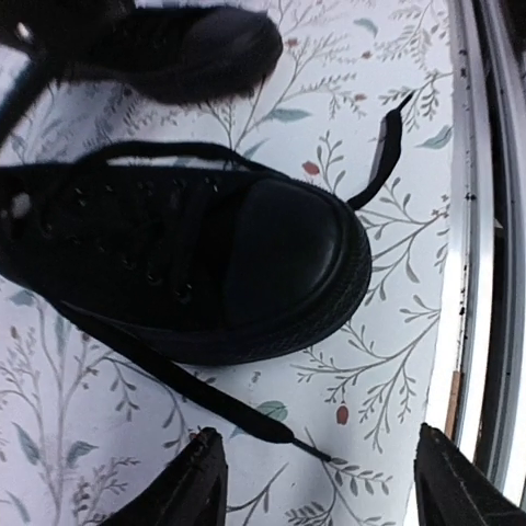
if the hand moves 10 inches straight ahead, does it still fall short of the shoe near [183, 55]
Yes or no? No.
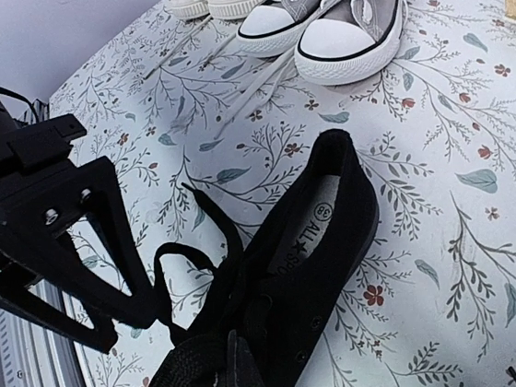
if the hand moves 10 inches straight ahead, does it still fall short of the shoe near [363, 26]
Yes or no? No.
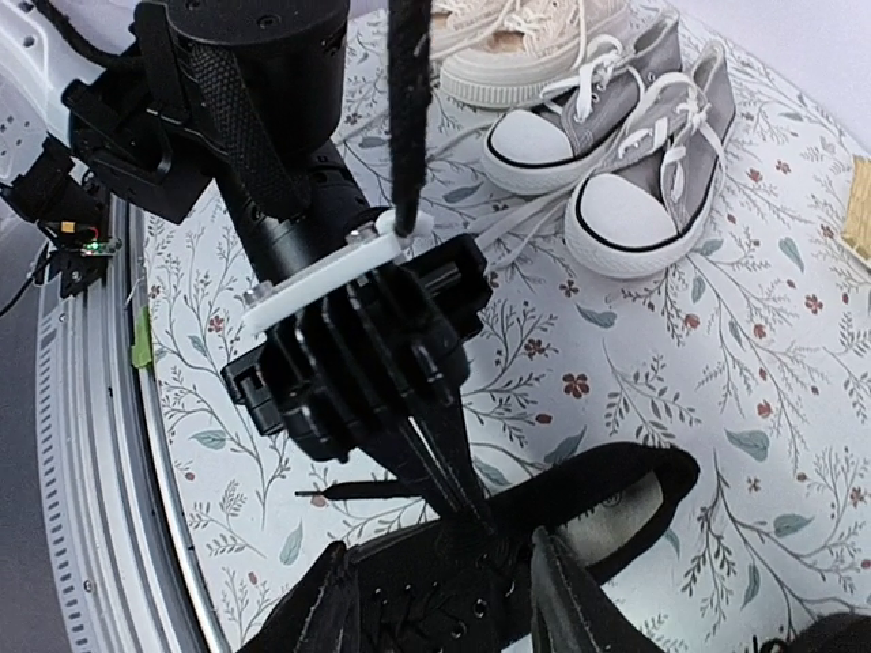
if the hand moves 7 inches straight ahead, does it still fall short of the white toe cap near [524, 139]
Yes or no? Yes.
